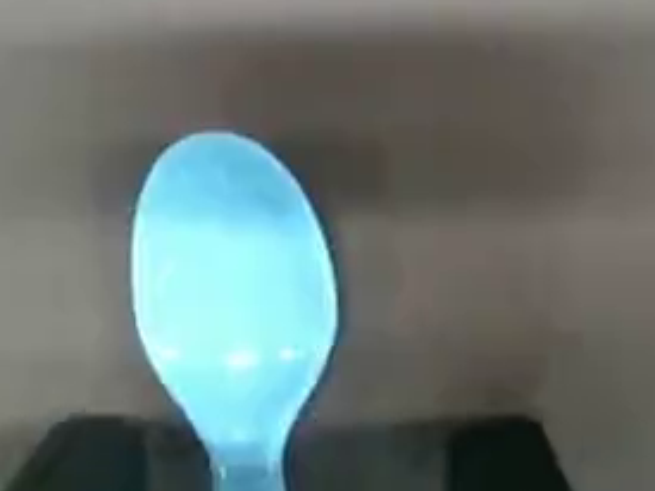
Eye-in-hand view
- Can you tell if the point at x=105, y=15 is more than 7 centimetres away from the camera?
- Yes
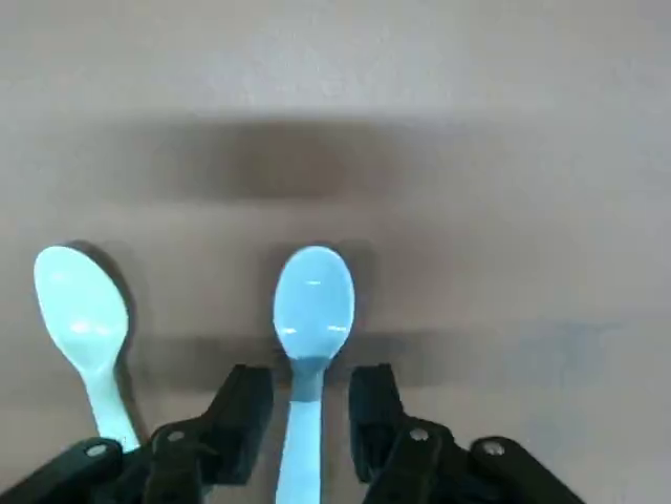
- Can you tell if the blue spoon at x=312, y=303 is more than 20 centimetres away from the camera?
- No
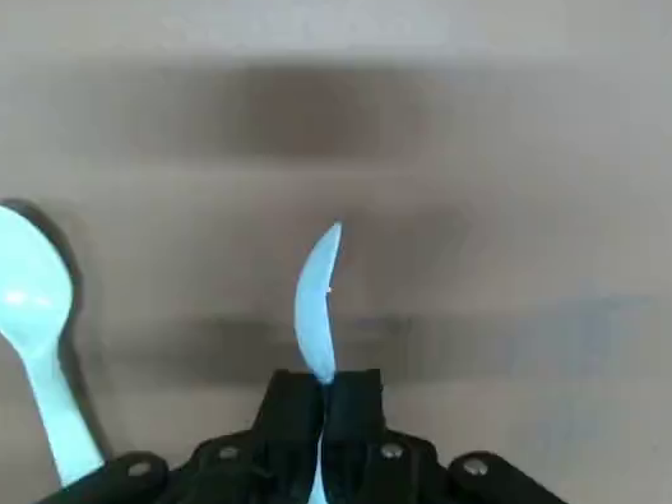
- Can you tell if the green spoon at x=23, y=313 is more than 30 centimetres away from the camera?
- No
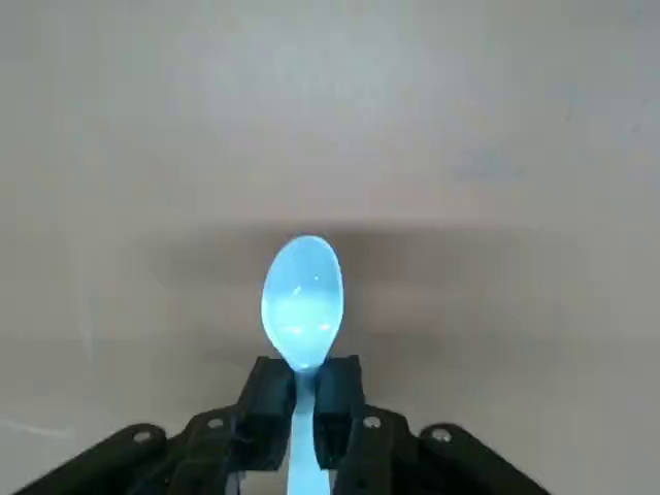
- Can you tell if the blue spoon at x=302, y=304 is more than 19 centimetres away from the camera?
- No
